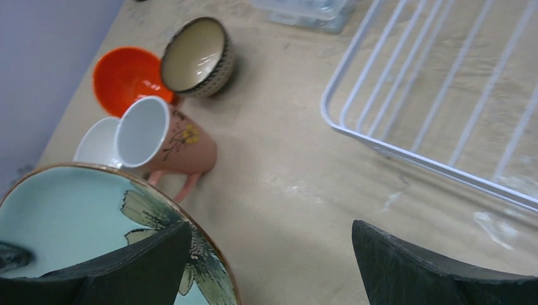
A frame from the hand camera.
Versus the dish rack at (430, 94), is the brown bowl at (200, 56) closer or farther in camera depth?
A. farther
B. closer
A
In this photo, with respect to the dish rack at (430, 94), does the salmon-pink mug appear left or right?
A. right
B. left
B
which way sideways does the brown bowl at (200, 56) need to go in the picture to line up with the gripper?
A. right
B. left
A
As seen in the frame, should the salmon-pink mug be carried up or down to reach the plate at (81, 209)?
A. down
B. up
A
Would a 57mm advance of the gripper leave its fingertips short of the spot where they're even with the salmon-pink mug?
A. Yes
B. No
A
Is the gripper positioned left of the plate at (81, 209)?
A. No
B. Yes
A
